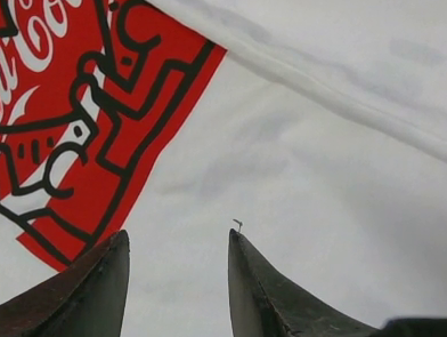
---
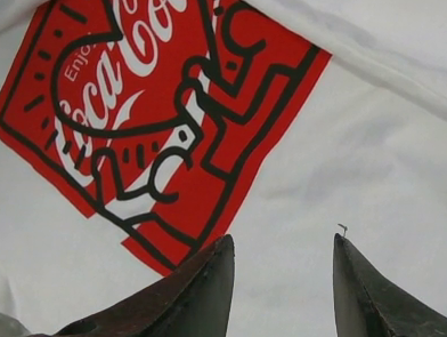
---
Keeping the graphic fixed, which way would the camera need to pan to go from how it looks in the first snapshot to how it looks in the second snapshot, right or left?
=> left
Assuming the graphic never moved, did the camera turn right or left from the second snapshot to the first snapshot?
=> right
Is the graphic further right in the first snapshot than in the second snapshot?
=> no
